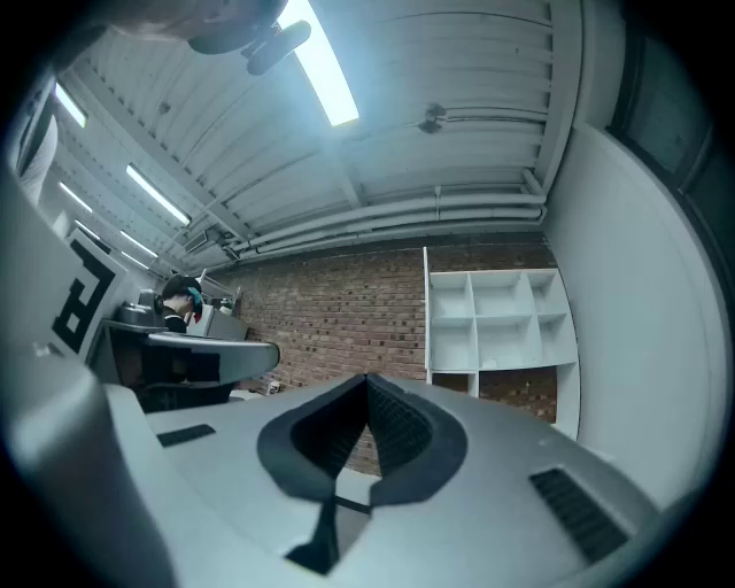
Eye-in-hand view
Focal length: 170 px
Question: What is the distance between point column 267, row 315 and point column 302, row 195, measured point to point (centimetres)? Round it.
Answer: About 145 cm.

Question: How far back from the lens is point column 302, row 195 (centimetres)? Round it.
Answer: About 175 cm.

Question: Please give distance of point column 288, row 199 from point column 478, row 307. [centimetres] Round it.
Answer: About 222 cm.

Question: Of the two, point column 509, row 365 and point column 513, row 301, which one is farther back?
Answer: Point column 513, row 301.

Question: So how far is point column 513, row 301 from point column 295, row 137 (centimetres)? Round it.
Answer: About 223 cm.

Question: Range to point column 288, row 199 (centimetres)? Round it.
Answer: About 180 cm.

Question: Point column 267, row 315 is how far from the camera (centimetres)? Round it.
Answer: About 191 cm.

